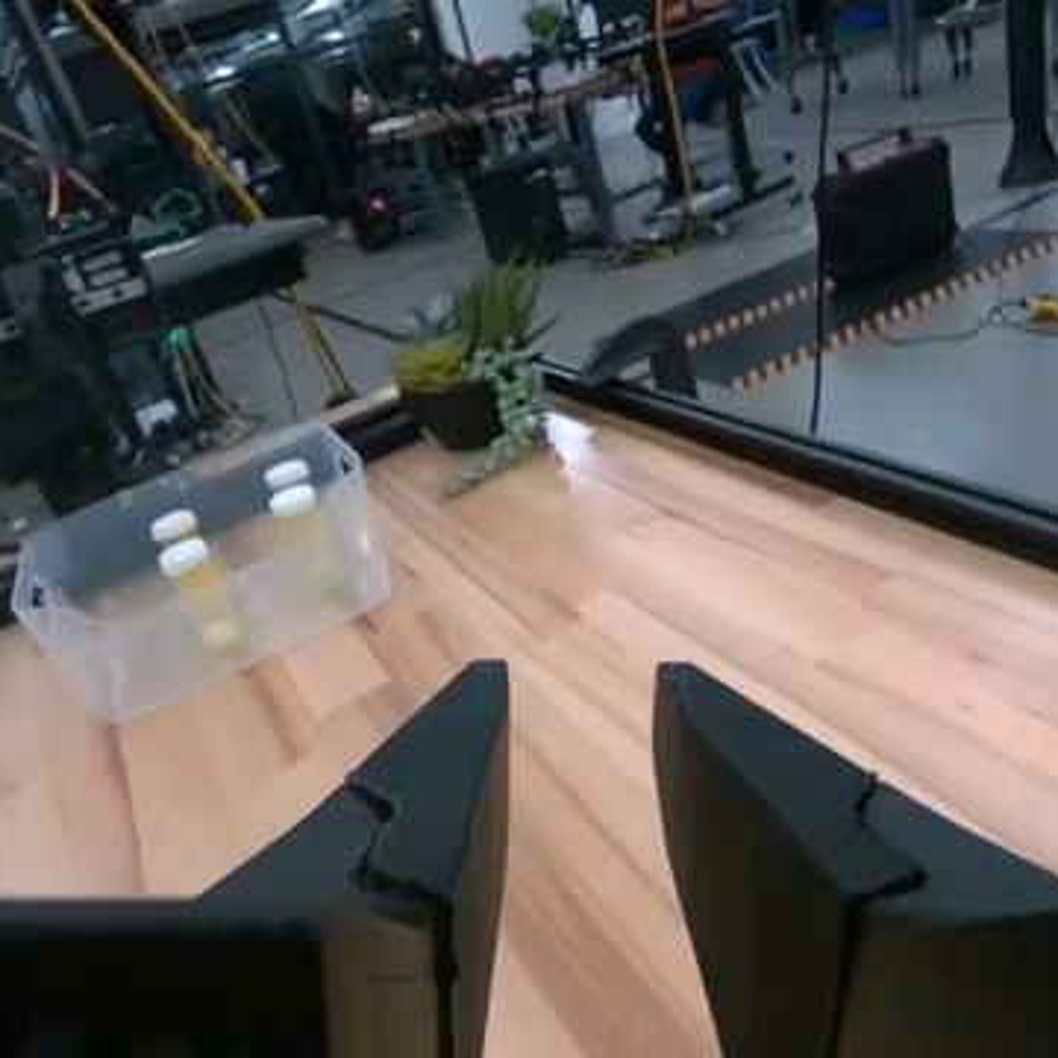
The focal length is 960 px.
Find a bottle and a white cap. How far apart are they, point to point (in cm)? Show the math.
Bottle: pixel (186, 559), depth ≈ 52.1 cm
White cap: pixel (289, 471), depth ≈ 59.5 cm
Difference in the image plane ≈ 6.6 cm
Depth difference = 59.5 - 52.1 = 7.4 cm
Total distance = √(difference in the image plane² + depth difference²) = √(6.6² + 7.4²) = 9.9 cm
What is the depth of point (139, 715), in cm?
51.4
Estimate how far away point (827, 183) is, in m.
3.222
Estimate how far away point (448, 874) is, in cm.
6.2
